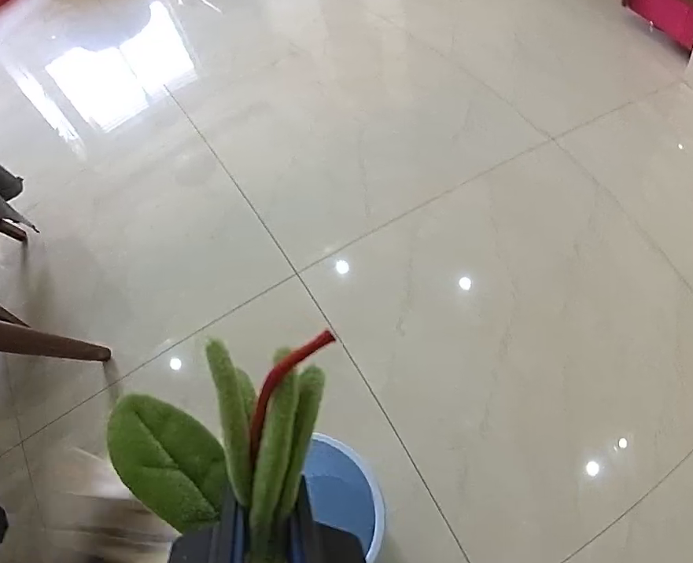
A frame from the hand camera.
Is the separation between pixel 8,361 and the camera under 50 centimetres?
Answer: Nope.
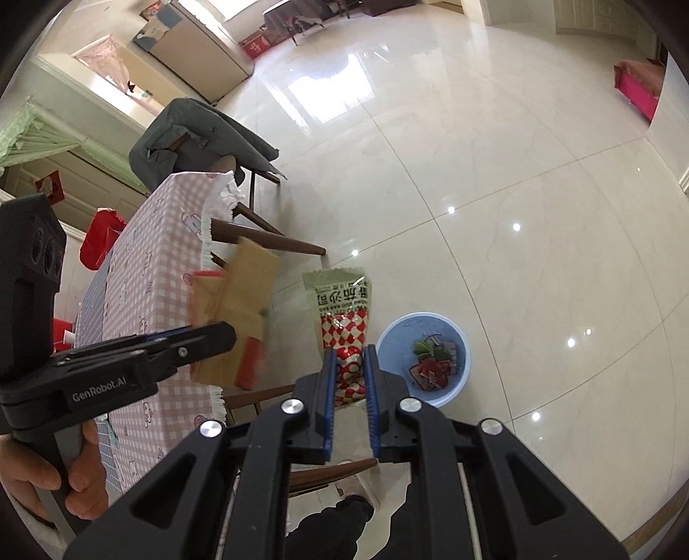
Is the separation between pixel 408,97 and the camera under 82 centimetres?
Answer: Nope.
